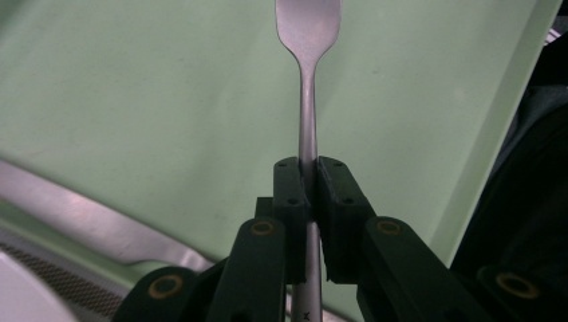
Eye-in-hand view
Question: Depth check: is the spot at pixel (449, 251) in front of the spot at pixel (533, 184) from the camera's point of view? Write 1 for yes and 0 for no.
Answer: 1

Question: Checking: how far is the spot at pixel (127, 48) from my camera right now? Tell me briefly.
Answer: That's 151 millimeters.

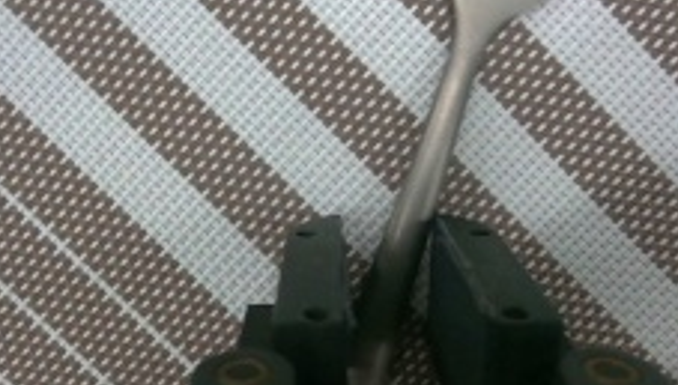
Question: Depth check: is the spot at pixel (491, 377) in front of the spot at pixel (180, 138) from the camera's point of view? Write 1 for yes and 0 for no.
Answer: 1

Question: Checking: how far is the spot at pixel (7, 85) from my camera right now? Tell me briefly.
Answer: That's 111 millimeters.

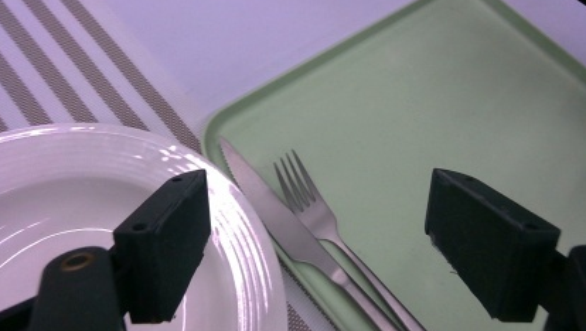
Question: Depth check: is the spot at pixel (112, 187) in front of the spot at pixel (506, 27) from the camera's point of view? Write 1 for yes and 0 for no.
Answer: 1

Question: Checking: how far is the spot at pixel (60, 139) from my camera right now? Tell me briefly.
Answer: That's 172 millimeters.

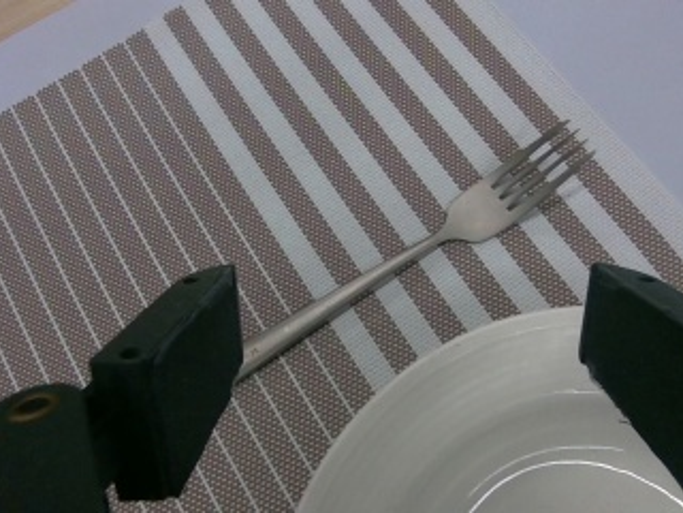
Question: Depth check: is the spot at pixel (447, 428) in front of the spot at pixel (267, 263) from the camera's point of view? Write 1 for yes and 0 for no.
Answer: 1

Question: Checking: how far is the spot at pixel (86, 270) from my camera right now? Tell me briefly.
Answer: That's 217 millimeters.

